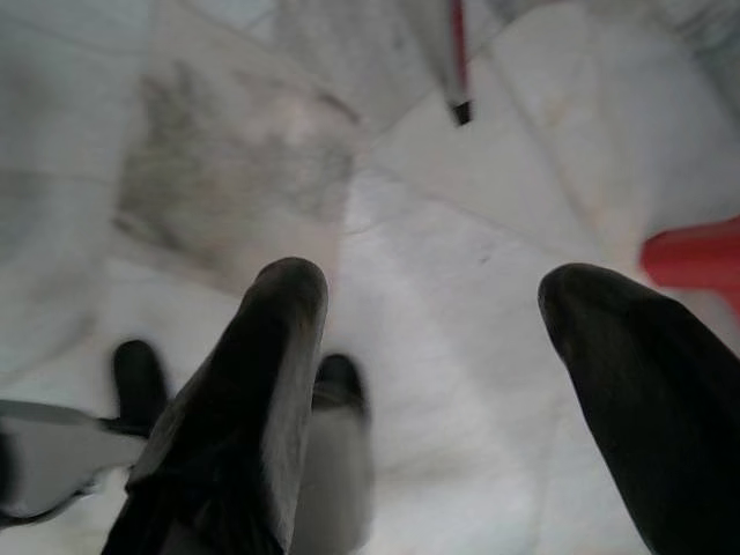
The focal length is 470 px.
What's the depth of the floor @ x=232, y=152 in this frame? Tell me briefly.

Approximately 643mm.

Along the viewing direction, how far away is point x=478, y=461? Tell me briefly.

About 634mm from the camera.

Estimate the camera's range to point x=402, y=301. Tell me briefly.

Somewhere near 639mm.

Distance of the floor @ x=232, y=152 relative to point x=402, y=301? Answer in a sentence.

The distance is about 311mm.

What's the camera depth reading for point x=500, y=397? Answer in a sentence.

It's about 636mm away.

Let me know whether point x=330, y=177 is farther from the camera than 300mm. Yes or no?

Yes.

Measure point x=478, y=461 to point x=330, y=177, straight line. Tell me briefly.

About 437mm apart.

